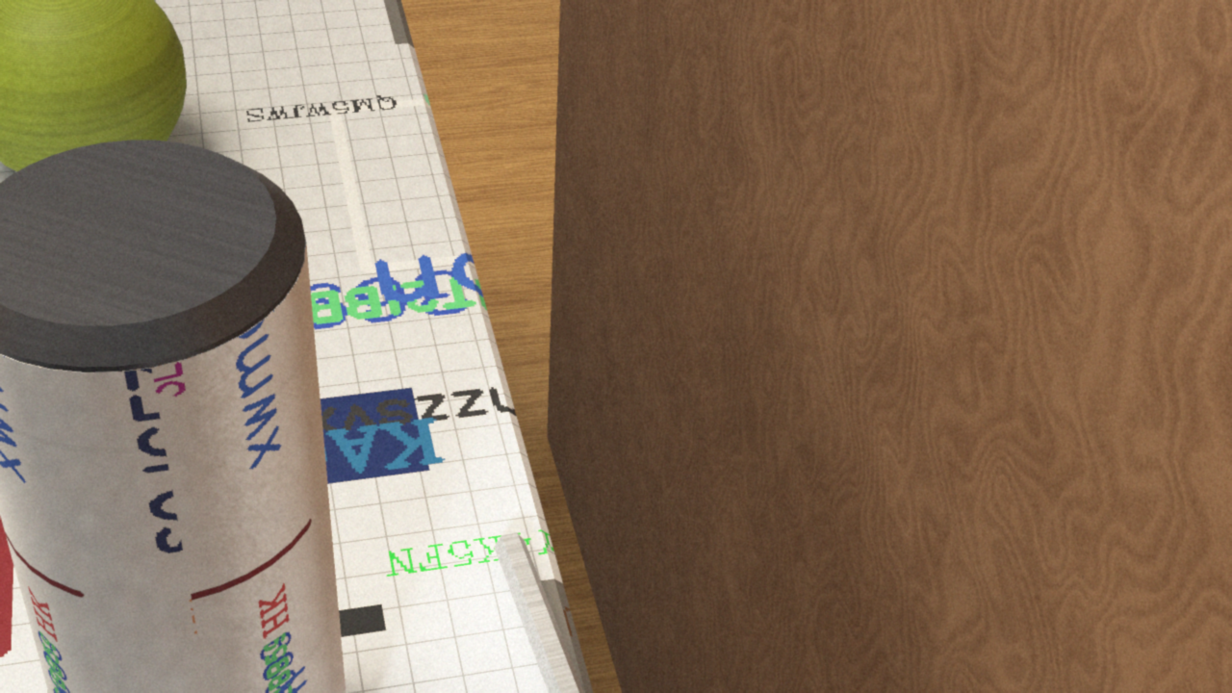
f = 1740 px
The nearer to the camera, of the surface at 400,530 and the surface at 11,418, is the surface at 11,418.
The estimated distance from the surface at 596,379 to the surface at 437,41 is 73.6 centimeters.
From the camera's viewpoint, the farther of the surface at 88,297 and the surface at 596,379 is the surface at 596,379.
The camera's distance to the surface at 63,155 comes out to 26.9 centimeters.
